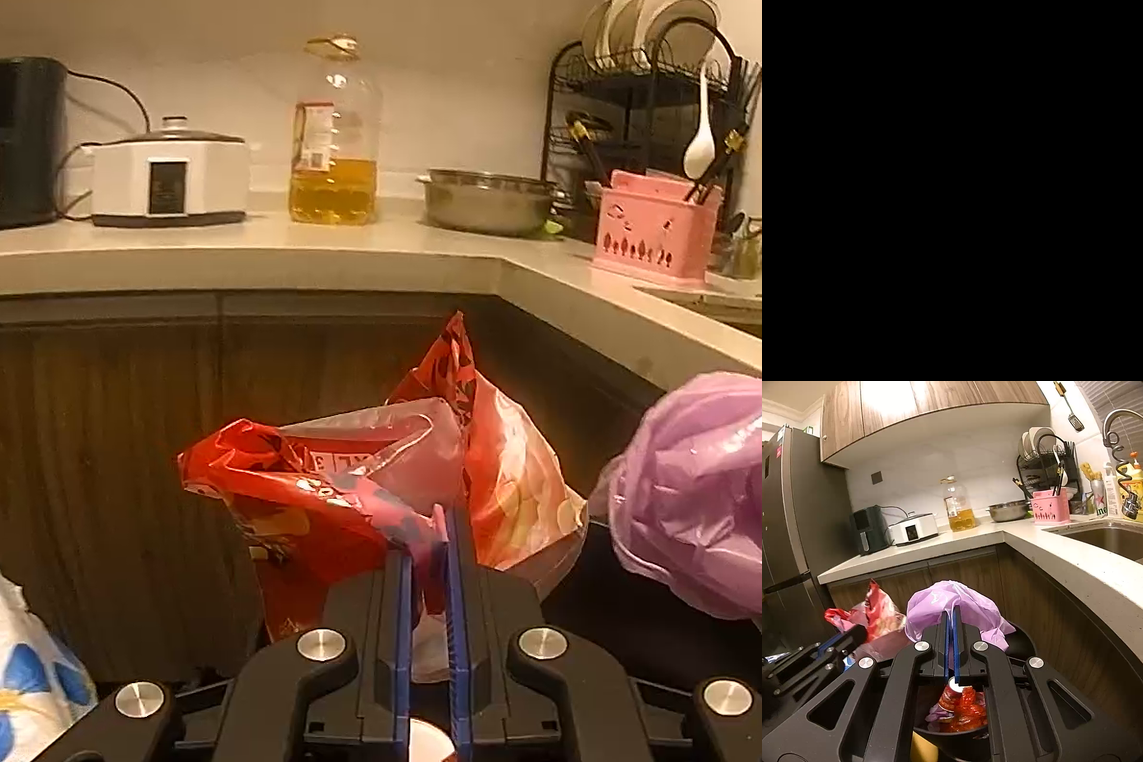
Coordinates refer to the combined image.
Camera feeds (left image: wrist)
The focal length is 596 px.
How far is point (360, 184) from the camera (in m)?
0.985
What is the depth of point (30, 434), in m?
0.633
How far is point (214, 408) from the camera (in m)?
0.701
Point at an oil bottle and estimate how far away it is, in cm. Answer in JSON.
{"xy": [336, 142], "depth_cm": 94.5}
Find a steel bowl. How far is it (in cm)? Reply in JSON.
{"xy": [489, 200], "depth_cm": 104.1}
